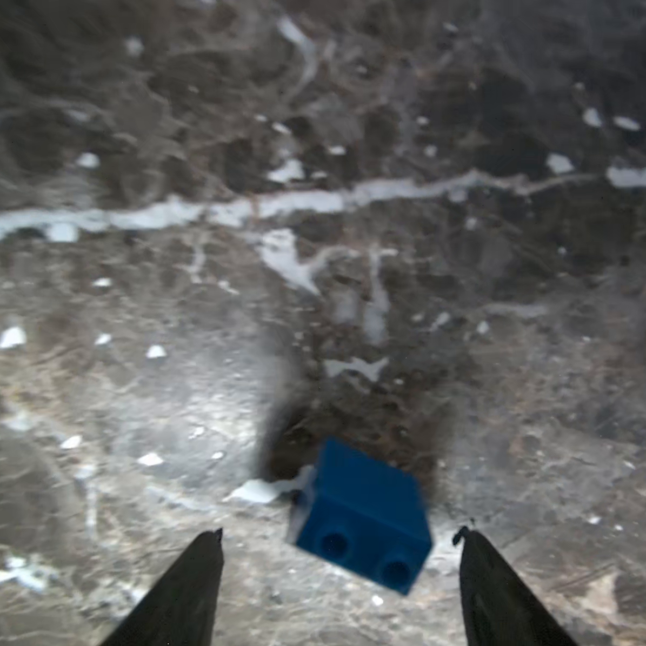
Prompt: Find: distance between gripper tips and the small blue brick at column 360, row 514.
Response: 0.011 m

